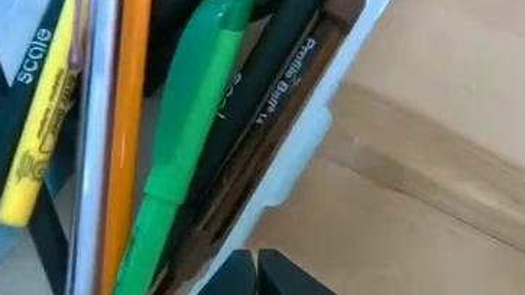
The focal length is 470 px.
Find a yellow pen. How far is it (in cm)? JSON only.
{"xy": [41, 112], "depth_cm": 11.8}
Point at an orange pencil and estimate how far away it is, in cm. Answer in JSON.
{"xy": [132, 67], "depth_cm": 10.9}
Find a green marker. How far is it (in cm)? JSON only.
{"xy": [178, 154], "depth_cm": 11.3}
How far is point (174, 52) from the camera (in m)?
0.12
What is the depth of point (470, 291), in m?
0.12
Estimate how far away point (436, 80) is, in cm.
12.9
